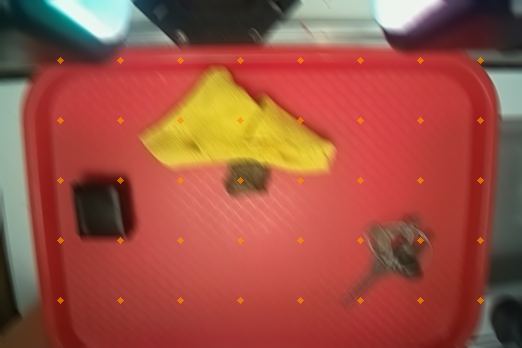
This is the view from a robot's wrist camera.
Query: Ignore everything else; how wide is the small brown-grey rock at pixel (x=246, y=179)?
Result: ~38 mm
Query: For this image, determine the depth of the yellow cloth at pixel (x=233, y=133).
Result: ~286 mm
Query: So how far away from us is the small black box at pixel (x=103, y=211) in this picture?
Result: ~284 mm
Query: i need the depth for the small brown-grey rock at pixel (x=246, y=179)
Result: ~293 mm
